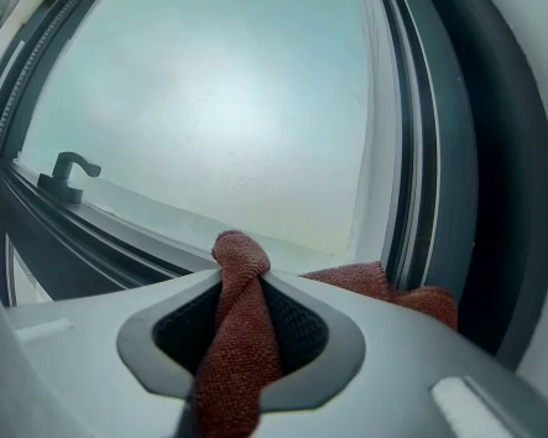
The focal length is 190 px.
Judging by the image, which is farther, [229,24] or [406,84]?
[229,24]

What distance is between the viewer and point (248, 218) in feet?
0.573

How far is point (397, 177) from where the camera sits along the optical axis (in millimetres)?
116

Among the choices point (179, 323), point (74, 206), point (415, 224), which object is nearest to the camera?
point (179, 323)

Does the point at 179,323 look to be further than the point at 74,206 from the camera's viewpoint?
No

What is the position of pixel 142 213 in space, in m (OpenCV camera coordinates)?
(-0.146, -0.001, 0.180)

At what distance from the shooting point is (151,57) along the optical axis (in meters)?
0.173

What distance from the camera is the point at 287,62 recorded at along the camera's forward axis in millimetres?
165

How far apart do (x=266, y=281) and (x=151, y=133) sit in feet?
0.686

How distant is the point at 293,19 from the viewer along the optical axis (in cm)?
16.1

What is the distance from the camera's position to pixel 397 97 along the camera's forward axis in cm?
11.4

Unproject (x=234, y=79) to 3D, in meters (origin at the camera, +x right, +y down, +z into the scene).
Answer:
(-0.041, -0.155, 0.169)

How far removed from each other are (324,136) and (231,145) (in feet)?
0.303

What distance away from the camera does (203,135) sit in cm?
17.3

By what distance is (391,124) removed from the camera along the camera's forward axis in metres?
0.128

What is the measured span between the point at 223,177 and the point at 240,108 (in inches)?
3.04

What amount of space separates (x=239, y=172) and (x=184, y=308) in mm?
132
